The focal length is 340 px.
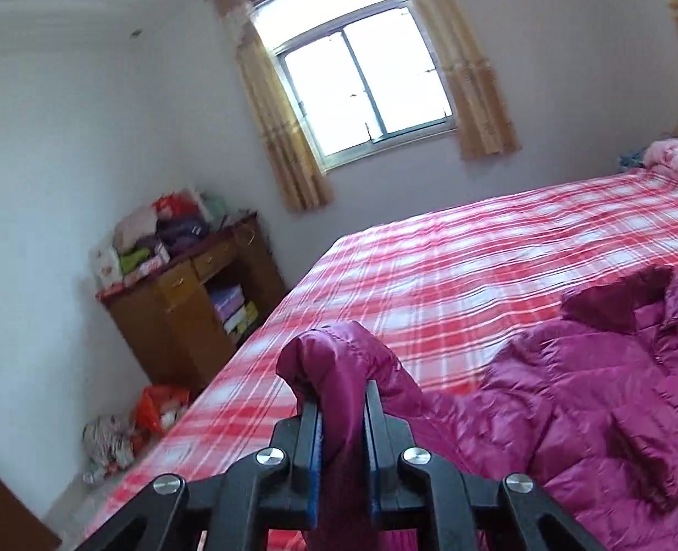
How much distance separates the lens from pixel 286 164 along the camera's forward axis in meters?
2.201

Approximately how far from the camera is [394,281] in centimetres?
82.8

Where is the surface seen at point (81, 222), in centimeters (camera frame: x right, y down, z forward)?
(-159.4, -36.7, 163.8)

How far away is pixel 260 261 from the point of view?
2.416m

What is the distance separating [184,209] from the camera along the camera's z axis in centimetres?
220.9

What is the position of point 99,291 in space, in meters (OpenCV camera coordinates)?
(-1.460, 0.064, 1.688)

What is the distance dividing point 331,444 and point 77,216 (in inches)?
89.28

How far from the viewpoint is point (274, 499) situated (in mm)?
62

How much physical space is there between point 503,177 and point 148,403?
2433mm

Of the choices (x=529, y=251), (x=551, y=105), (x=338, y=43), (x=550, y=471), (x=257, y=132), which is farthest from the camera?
(x=257, y=132)

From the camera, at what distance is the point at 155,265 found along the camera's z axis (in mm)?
1562

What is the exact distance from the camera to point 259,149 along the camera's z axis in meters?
2.309

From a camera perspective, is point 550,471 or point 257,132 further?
point 257,132

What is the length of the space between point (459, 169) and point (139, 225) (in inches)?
79.77

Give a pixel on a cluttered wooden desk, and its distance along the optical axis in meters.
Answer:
[187, 309], 1.667 meters

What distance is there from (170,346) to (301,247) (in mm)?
1238

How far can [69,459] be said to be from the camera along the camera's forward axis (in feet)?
3.891

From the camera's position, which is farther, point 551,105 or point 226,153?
point 226,153

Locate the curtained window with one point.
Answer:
(362, 84)
